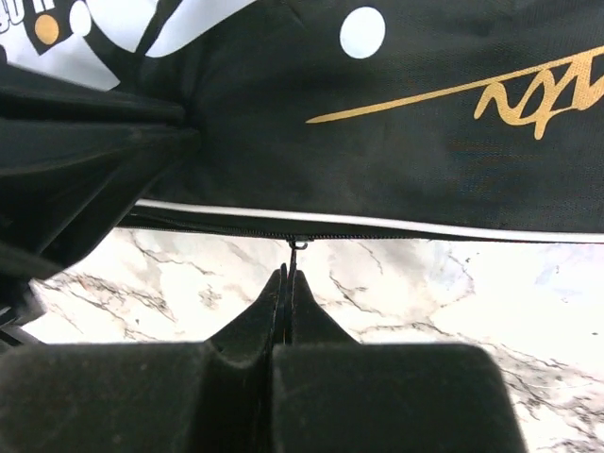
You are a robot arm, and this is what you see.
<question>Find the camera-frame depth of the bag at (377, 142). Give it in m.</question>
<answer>0.144 meters</answer>
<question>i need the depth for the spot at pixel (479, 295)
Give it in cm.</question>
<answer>17.4 centimeters</answer>
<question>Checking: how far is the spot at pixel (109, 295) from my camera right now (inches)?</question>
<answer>10.3 inches</answer>
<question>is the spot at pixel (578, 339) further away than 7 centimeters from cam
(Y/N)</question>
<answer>Y</answer>
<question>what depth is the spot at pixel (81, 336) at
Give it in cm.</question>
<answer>29.1 centimeters</answer>
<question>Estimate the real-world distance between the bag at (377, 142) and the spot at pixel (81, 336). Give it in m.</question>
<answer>0.279 meters</answer>
